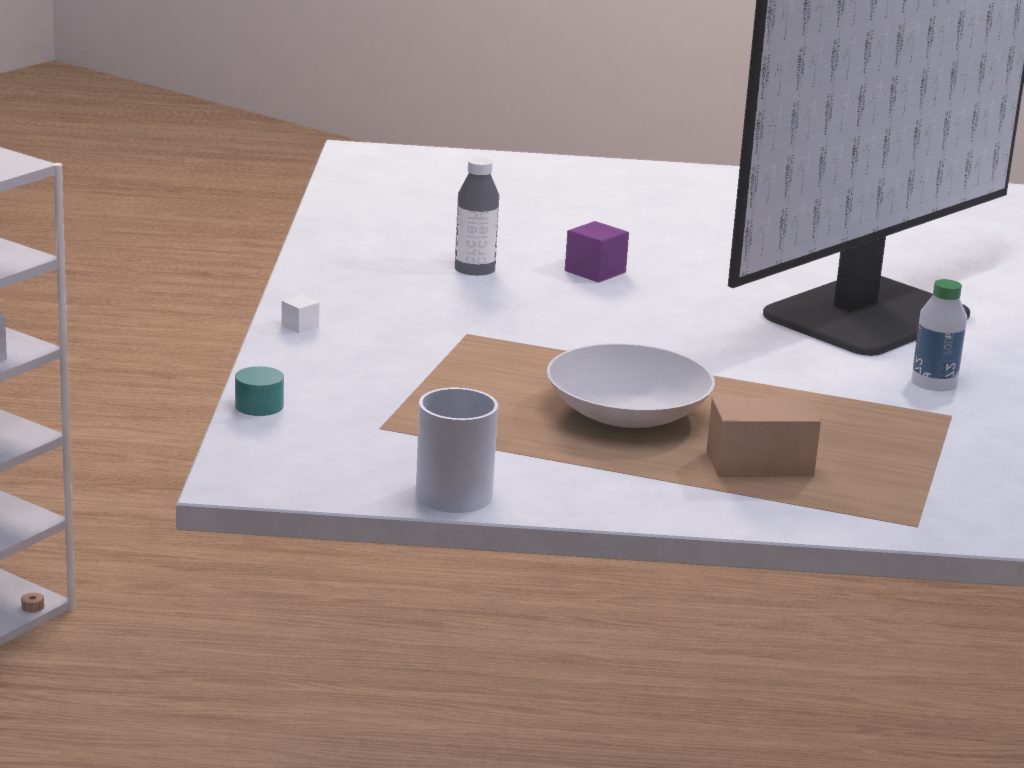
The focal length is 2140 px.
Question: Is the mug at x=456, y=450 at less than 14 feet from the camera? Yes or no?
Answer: yes

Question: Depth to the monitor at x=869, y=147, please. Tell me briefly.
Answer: The monitor at x=869, y=147 sits about 8.0 feet away.

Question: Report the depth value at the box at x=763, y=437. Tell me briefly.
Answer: The depth is 7.0 feet.

